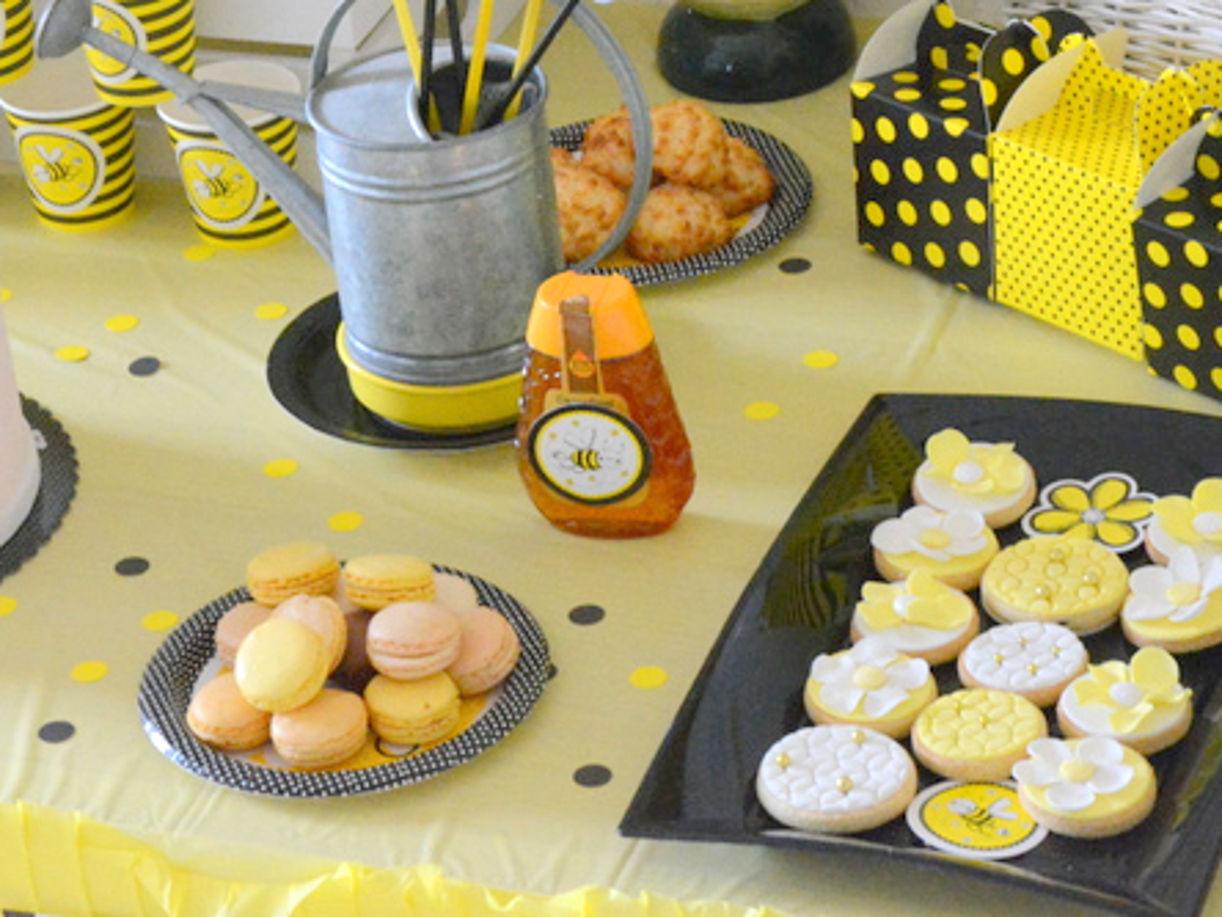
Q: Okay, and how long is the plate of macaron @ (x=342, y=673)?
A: About 0.2 m
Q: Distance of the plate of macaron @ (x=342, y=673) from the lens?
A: About 1.9 m
